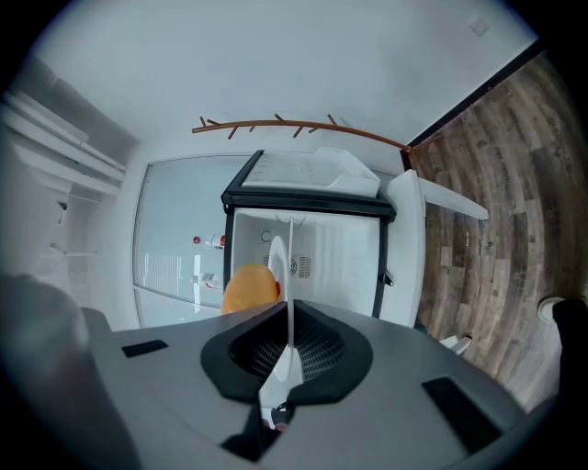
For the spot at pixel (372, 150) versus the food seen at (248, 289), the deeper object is the spot at pixel (372, 150).
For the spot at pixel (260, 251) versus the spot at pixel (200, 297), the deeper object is the spot at pixel (200, 297).
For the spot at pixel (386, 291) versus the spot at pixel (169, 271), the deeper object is the spot at pixel (169, 271).
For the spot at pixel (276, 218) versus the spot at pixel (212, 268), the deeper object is the spot at pixel (212, 268).
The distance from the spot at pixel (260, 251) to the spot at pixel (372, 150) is 1131 mm.
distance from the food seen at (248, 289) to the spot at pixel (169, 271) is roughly 1104 mm
